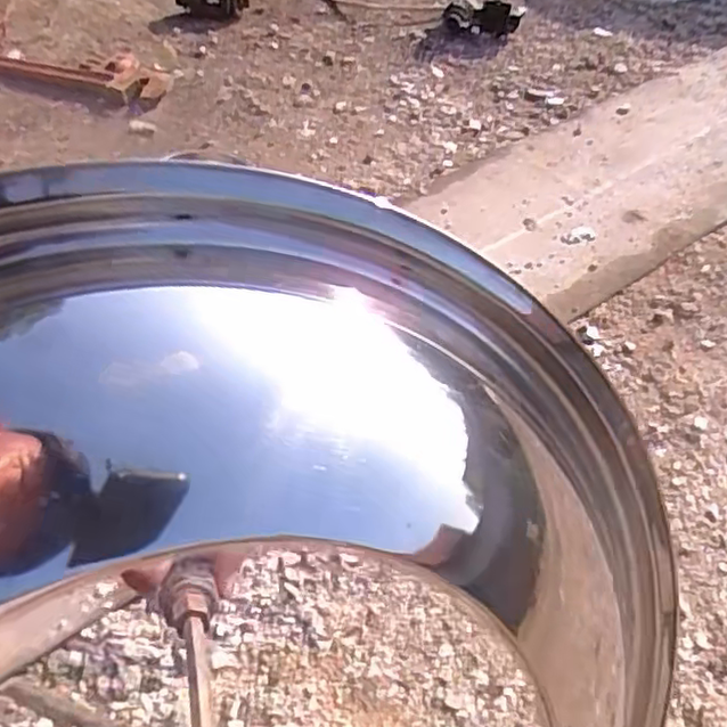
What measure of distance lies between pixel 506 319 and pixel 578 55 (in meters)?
1.181

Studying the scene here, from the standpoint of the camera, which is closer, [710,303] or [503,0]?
[710,303]

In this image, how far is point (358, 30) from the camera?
4.441ft

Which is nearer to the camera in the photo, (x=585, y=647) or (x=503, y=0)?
(x=585, y=647)

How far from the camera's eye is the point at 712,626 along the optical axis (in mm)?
610

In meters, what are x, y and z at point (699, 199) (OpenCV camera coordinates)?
(0.446, -0.216, 0.959)

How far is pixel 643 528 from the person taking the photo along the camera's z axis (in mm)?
221

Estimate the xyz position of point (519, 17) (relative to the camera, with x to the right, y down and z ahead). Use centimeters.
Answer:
(26.9, -59.4, 125.2)

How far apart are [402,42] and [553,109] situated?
1.153 ft

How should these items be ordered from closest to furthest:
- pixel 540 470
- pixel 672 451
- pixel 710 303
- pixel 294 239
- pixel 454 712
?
pixel 294 239
pixel 540 470
pixel 454 712
pixel 672 451
pixel 710 303

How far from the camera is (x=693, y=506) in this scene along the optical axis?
682 mm

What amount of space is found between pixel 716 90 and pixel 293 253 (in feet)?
3.803

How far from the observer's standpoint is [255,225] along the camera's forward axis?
0.546ft

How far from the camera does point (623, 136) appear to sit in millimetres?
1065

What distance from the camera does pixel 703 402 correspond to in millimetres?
759

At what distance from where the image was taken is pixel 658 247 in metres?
0.904

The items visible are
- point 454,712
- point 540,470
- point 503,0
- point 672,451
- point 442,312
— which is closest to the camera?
point 442,312

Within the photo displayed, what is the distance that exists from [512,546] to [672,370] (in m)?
0.630

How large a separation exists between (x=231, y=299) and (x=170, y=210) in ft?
0.077

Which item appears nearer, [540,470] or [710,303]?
[540,470]

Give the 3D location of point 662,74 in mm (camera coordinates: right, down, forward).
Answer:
(479, -461, 1158)

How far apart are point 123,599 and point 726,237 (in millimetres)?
810

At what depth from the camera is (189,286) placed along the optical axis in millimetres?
164
